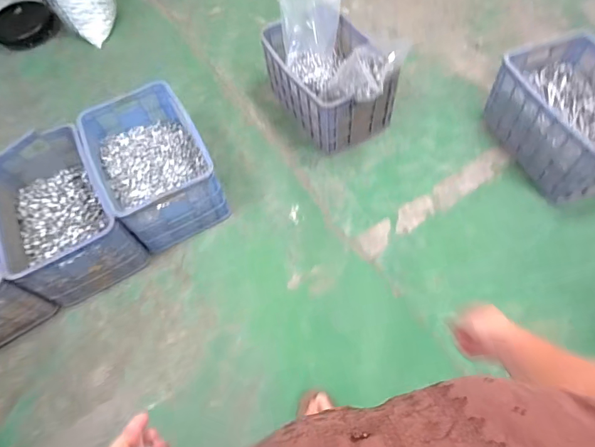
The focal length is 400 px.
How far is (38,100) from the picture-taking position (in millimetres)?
1981

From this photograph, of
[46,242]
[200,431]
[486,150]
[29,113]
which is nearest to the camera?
[200,431]

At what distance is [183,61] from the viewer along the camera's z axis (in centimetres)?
205.3

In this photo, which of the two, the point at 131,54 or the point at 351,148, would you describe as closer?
the point at 351,148

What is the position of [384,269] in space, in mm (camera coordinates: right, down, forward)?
(298, 159, 1373)

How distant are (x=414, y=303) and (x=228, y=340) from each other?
2.120 ft

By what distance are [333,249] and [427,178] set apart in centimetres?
46.7

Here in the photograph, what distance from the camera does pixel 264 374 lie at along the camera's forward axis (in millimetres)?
1357

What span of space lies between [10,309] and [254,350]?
828mm

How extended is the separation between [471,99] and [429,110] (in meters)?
0.200

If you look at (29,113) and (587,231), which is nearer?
(587,231)

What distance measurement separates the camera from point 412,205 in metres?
1.475

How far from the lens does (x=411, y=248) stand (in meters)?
1.397

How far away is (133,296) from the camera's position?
4.753 feet

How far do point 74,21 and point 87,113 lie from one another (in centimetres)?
88.7

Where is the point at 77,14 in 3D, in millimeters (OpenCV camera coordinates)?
(-1107, -1050, 2035)

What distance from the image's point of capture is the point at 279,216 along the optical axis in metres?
1.548

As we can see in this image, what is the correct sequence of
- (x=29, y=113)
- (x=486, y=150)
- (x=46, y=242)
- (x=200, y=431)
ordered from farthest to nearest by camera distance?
(x=29, y=113) → (x=486, y=150) → (x=46, y=242) → (x=200, y=431)

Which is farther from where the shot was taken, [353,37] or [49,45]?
[49,45]

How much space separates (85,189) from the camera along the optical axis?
1506mm

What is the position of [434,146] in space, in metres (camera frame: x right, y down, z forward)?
(0.561, -0.314, 1.636)

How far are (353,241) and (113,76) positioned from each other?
1.529 metres

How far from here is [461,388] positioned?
26.3 centimetres
